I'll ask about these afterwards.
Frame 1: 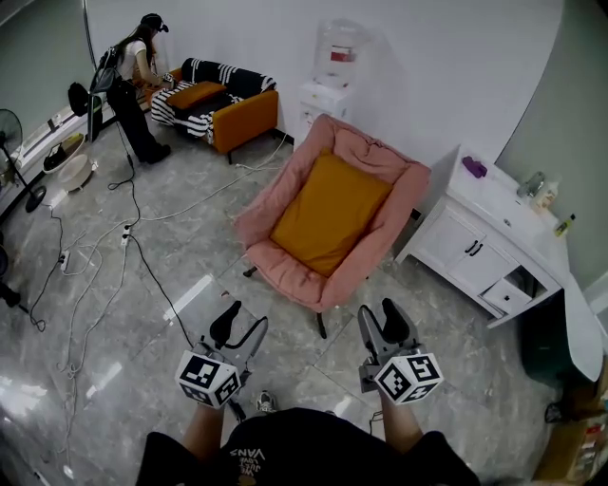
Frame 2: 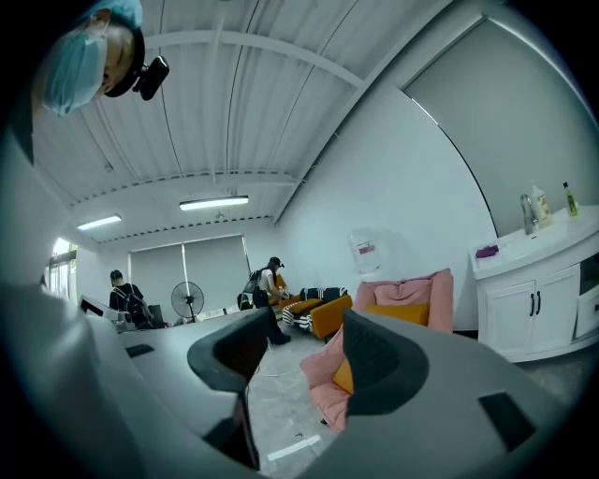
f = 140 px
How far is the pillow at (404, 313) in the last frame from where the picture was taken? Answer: 1.9 ft.
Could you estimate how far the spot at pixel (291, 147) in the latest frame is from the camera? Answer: 6.5 ft.
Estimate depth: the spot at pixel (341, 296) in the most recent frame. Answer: 6.8 ft.
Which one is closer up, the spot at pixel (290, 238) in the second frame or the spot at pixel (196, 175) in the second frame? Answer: The spot at pixel (196, 175) in the second frame.
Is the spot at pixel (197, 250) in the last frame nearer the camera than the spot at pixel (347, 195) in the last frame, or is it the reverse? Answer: The spot at pixel (347, 195) in the last frame.
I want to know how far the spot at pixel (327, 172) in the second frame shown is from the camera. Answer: 6.9 ft.
